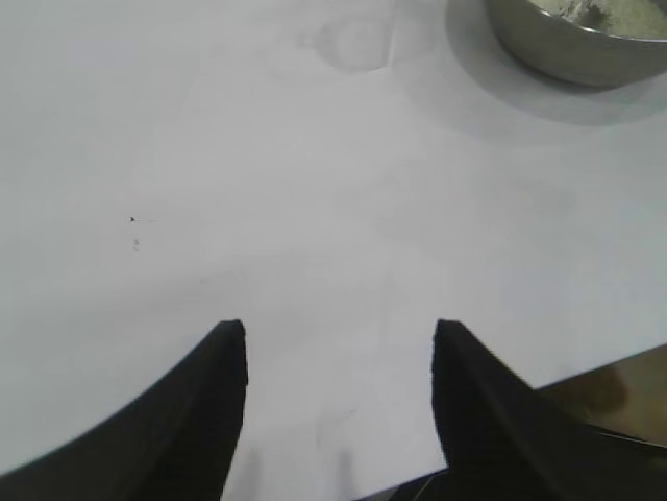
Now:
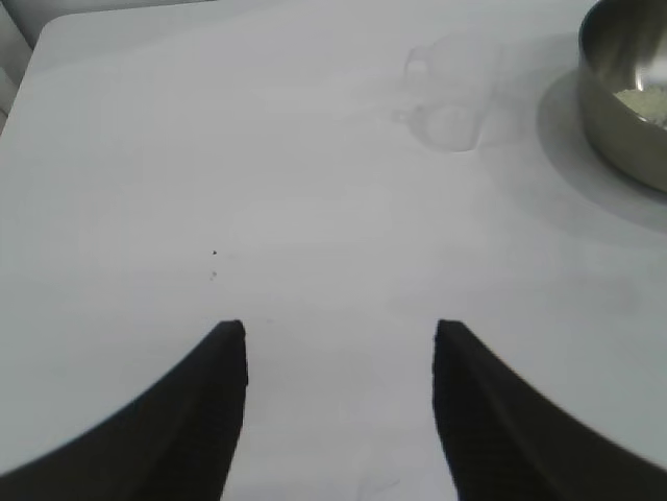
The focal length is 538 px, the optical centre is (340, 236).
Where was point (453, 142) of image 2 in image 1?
[365, 61]
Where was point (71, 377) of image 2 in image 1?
[3, 374]
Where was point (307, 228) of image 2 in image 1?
[227, 175]
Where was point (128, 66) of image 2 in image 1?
out of view
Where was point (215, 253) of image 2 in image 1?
[132, 218]
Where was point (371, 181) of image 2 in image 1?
[286, 115]
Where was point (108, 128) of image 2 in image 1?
out of view
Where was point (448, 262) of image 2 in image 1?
[375, 189]
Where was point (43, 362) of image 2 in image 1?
out of view
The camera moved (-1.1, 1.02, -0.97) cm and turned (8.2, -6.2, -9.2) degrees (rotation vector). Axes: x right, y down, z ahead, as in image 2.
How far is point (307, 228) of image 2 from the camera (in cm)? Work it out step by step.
Same point in image 1: (227, 175)
Lens distortion: small
Without the rotation = (227, 175) rotated by (-8.2, 6.2, 9.2) degrees = (292, 240)
Shift in x = 292 - 307 = -15 px
Pixels from centre = 292 - 340 = -48 px
Depth = (focal length · move right - pixels from centre · move ahead) / shift = (538 · (-1.1) - (-48) · (-0.97)) / (-15) = (-591.8 - 46.56) / (-15) = -638.36 / (-15) = 42.6 cm
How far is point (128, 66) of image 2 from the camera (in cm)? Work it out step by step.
Same point in image 1: out of view, so can't triangulate
Depth by eye ≈ 53.2 cm
